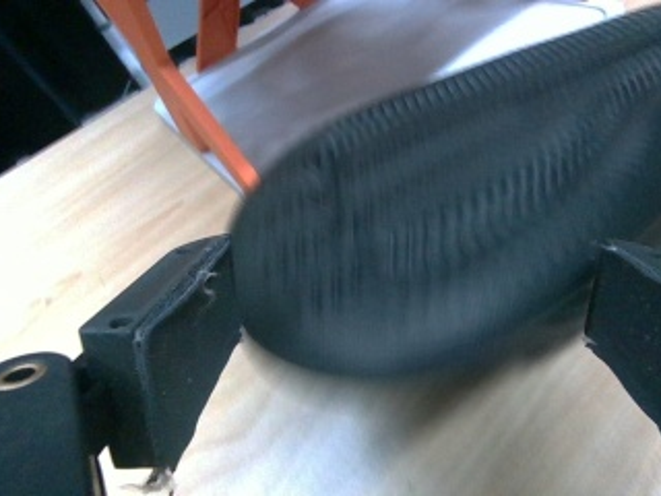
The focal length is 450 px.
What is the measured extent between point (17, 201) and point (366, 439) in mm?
343

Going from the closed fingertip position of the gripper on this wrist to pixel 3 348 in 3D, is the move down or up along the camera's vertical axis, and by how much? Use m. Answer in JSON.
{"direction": "down", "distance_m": 0.046}

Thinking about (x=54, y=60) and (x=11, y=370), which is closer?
(x=11, y=370)

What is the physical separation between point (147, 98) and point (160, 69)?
232mm

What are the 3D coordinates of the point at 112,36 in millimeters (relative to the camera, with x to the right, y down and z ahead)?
(-668, -655, 1445)

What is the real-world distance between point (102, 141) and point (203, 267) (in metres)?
0.35

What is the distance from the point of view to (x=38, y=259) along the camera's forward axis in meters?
0.30

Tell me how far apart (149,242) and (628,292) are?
25.0 cm

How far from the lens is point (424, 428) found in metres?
0.15

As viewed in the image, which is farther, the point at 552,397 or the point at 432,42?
the point at 432,42

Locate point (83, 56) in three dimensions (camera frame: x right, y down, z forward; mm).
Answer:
(-781, -609, 1499)

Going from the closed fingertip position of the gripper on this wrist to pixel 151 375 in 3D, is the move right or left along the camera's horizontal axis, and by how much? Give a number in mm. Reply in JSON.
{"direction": "left", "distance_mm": 47}

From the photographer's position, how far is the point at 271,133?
28.8 centimetres

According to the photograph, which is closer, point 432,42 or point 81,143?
point 432,42

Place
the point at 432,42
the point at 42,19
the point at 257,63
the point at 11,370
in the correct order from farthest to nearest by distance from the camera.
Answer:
the point at 42,19 → the point at 257,63 → the point at 432,42 → the point at 11,370

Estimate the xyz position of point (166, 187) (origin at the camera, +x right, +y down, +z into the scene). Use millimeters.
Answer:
(-107, -40, 307)

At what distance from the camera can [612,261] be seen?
8.8 cm

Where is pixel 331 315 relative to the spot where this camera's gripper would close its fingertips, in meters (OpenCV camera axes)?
(-0.020, 0.012, 0.017)

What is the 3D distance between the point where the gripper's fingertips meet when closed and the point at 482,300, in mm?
27

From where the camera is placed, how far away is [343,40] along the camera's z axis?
341mm

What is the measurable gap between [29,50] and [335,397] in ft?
5.68

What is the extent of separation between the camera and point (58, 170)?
37.8 centimetres

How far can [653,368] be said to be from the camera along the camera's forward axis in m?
0.08

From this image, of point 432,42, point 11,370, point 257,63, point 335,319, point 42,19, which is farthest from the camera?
point 42,19

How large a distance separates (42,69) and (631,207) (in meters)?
1.79

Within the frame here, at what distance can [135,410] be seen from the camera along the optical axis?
0.227 ft

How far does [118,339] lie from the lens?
0.219 feet
